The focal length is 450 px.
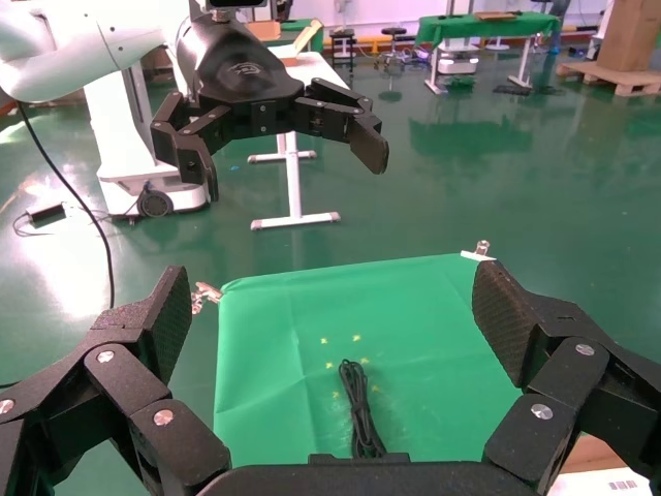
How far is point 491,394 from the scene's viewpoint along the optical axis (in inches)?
28.01

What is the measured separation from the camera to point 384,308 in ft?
2.884

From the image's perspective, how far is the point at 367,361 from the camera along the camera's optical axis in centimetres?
76.1

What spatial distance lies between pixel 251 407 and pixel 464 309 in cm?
44.6

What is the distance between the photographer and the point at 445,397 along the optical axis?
2.308 feet

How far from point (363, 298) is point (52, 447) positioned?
825 millimetres

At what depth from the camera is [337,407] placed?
26.84 inches

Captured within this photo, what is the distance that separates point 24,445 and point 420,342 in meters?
0.767

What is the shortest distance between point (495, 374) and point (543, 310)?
2.255 ft

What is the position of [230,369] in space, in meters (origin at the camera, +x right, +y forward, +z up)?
(-0.166, 0.738, -0.202)

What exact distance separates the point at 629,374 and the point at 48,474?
0.123m

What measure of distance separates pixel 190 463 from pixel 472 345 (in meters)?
0.788

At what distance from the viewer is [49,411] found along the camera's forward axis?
86 mm

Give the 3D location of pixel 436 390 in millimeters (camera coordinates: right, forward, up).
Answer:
(165, 716, -223)

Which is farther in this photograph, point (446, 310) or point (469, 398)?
point (446, 310)

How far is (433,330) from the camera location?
830 mm

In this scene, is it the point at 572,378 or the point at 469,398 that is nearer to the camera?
the point at 572,378

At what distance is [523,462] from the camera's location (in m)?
0.071

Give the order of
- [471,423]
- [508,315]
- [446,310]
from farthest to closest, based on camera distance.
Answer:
[446,310]
[471,423]
[508,315]

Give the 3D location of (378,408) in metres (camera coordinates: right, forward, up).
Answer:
(0.071, 0.682, -0.243)

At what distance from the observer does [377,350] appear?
2.570 feet

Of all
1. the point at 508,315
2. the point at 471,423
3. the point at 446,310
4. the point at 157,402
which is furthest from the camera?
the point at 446,310
